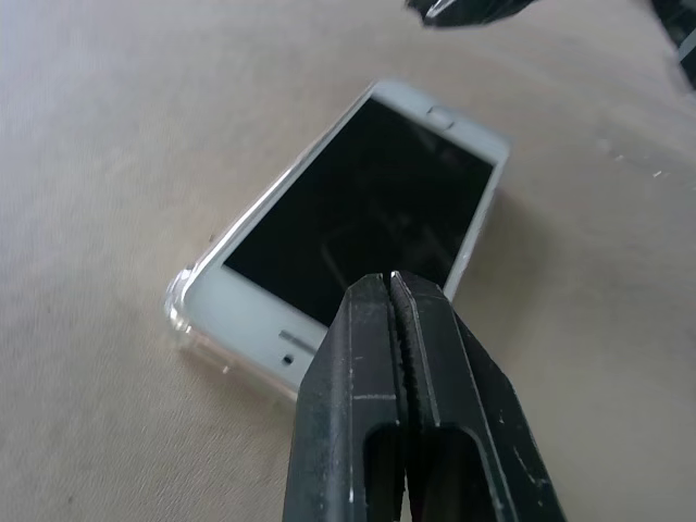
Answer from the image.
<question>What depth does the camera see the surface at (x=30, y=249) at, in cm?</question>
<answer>about 10.3 cm</answer>
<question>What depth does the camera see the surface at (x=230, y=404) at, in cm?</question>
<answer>about 9.7 cm</answer>
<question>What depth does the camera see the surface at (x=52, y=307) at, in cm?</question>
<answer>about 9.7 cm</answer>
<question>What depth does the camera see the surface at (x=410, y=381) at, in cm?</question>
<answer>about 6.1 cm</answer>
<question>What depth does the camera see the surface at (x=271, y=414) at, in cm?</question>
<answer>about 9.8 cm</answer>
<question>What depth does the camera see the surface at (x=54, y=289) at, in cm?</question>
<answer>about 10.0 cm</answer>
